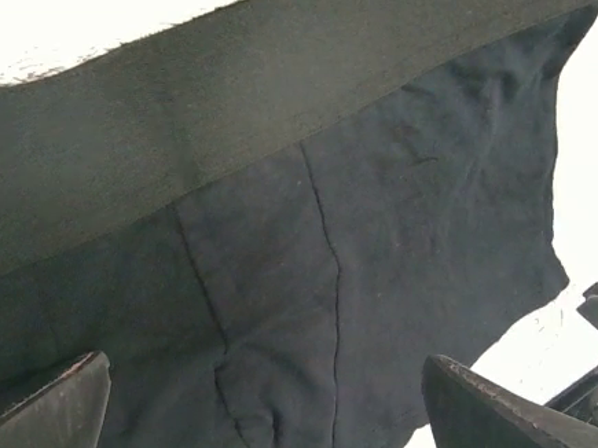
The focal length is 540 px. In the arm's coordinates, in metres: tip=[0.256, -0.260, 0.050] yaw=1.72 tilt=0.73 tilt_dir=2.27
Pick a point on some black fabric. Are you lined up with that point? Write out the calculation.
Black fabric: pixel (267, 316)
Spot straight below the gripper: (206, 319)
Gap right in the image: about 0.024 m
Gap up in the image: about -0.008 m
Image right, in the arm's axes = (cos(yaw), sin(yaw)) = (cos(1.72), sin(1.72)) = (-0.149, 0.989)
Image up, in the arm's axes = (-sin(yaw), cos(yaw)) = (-0.989, -0.149)
Move = gap right * image right + gap up * image up = 0.024 * (-0.149, 0.989) + (-0.008) * (-0.989, -0.149) = (0.004, 0.025) m
New position = tip + move = (0.256, -0.260) + (0.004, 0.025) = (0.260, -0.235) m
Length of the move = sqrt(0.004^2 + 0.025^2) = 0.025 m
Lined up (within 0.02 m)? 0.025 >= 0.02, so no
